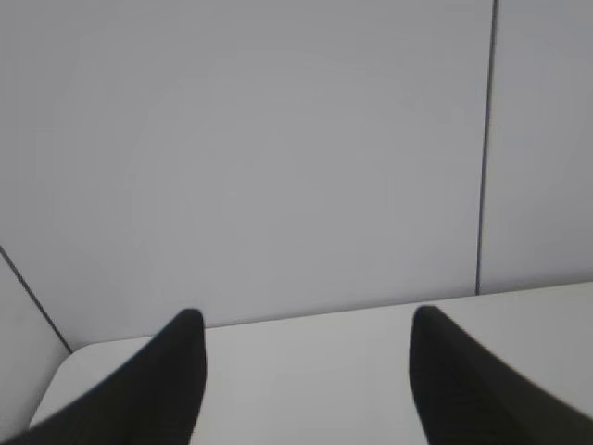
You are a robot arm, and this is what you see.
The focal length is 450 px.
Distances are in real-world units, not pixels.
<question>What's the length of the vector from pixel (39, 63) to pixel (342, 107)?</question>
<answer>19.4cm</answer>
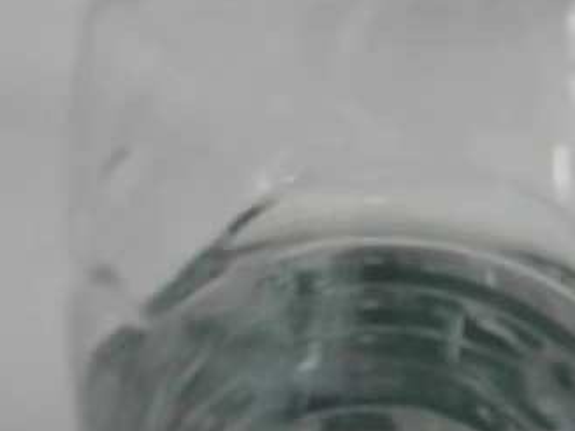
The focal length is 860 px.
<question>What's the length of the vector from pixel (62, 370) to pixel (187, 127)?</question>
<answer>16.0cm</answer>
